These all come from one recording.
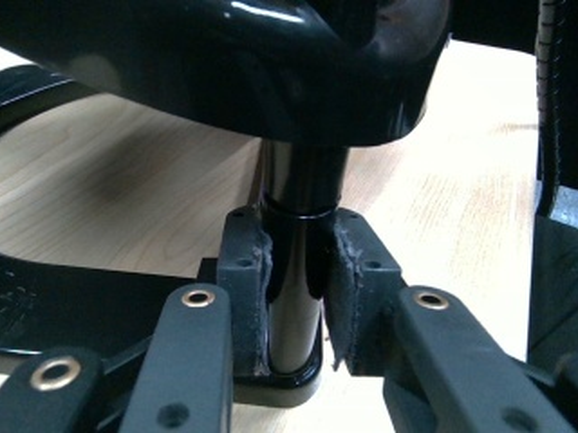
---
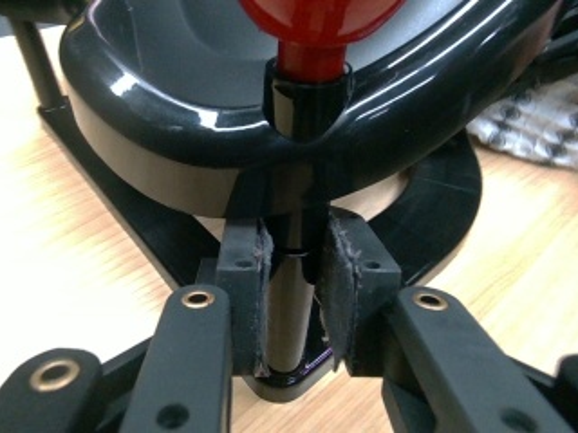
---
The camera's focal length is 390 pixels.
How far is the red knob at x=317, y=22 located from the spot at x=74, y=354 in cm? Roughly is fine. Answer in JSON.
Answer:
{"estimate_cm": 6}
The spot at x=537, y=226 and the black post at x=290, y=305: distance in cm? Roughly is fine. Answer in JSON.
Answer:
{"estimate_cm": 18}
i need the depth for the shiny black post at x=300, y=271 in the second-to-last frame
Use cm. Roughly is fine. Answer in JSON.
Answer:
{"estimate_cm": 9}
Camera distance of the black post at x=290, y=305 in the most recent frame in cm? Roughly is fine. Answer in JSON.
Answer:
{"estimate_cm": 10}
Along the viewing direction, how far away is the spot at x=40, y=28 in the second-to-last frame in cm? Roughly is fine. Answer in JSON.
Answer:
{"estimate_cm": 6}
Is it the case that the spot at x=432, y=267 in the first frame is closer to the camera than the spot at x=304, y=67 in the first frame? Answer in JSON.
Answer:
{"estimate": false}
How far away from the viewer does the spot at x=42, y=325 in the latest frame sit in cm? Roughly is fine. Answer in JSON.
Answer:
{"estimate_cm": 15}
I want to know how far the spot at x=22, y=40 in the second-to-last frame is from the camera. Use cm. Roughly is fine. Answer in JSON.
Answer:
{"estimate_cm": 6}
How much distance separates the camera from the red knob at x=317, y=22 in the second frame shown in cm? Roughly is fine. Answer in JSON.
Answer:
{"estimate_cm": 6}
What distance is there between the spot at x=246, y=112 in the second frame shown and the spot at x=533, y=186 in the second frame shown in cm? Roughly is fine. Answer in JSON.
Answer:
{"estimate_cm": 23}
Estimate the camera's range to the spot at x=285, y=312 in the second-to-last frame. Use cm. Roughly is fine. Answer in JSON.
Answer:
{"estimate_cm": 10}
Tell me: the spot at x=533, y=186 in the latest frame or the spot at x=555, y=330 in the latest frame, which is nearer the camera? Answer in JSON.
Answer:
{"estimate": "spot at x=555, y=330 in the latest frame"}
